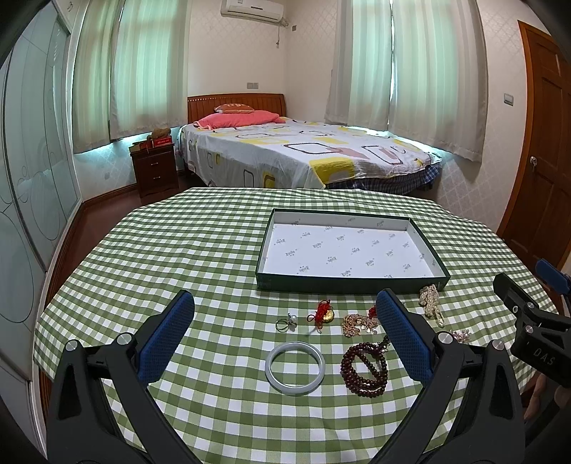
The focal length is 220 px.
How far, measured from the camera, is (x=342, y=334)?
25.9 centimetres

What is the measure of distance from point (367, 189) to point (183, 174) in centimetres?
205.9

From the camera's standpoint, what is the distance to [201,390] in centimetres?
18.4

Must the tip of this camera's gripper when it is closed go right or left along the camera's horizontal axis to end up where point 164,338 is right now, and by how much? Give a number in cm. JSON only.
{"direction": "left", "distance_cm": 5.1}

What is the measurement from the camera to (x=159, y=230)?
0.464 meters

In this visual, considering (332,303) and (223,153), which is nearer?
(332,303)

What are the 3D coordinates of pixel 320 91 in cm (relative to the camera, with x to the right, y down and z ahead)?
(41.1, -164.9, 221.3)

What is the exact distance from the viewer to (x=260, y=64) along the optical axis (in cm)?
229.6

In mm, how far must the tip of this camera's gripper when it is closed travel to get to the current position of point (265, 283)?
194

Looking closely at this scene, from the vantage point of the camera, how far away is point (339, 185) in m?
0.809

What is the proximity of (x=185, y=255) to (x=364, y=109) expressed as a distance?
2053 millimetres

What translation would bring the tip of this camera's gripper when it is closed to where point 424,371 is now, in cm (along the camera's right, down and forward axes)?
(5.1, 1.7, -7.5)

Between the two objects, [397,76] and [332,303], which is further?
[397,76]

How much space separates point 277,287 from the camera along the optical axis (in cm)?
31.9

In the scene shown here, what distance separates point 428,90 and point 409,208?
4.551 ft

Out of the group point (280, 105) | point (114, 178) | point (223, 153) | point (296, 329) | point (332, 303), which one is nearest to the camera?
point (296, 329)

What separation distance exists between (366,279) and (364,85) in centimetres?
207.9

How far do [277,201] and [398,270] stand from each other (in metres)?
0.365

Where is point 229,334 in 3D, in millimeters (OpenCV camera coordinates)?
(-73, 135, 256)

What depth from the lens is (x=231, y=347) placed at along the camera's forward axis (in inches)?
9.44

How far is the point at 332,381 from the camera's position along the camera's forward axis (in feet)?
0.668

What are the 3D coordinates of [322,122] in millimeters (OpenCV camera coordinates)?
(428, -1282, 2367)

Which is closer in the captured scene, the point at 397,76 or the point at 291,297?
the point at 291,297

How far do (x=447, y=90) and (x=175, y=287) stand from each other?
1998mm

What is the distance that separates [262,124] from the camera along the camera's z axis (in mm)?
2063

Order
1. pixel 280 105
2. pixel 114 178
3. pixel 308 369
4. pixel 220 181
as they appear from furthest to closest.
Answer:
pixel 280 105 → pixel 114 178 → pixel 220 181 → pixel 308 369

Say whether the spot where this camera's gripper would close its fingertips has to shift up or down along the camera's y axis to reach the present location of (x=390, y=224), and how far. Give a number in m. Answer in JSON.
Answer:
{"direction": "up", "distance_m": 0.049}
